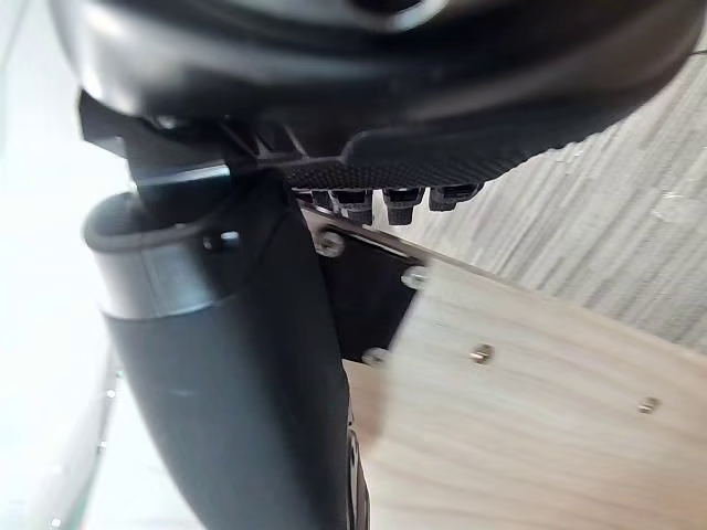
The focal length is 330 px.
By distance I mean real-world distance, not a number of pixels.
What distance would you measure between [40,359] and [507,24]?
196 mm

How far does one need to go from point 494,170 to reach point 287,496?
73mm

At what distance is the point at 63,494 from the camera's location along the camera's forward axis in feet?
0.506

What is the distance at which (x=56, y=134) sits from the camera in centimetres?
12.0

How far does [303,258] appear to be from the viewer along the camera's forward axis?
6.8cm

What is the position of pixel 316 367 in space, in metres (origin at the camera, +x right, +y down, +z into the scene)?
(-0.009, 0.020, 0.069)

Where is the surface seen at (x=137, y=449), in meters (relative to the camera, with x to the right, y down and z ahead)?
(-0.096, 0.078, 0.143)

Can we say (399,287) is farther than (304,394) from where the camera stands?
Yes

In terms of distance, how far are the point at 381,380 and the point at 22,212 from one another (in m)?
0.158

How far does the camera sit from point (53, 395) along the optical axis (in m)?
0.143

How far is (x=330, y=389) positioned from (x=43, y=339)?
14.2 cm

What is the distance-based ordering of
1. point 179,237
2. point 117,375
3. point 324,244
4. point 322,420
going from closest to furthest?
point 179,237, point 322,420, point 324,244, point 117,375

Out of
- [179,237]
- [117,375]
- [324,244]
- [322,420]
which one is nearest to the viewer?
[179,237]

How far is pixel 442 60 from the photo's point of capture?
1.64 inches

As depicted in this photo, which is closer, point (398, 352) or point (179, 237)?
point (179, 237)

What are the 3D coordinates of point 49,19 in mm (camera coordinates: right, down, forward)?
(-111, -89, 114)

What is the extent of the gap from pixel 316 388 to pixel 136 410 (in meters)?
0.114

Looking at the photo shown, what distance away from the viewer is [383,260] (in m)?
0.120

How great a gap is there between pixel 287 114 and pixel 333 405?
0.059 m

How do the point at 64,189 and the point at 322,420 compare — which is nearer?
the point at 322,420

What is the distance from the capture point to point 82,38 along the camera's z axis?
0.040 metres

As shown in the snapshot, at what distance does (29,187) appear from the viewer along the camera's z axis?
0.407ft

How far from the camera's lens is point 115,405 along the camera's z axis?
13.9 cm
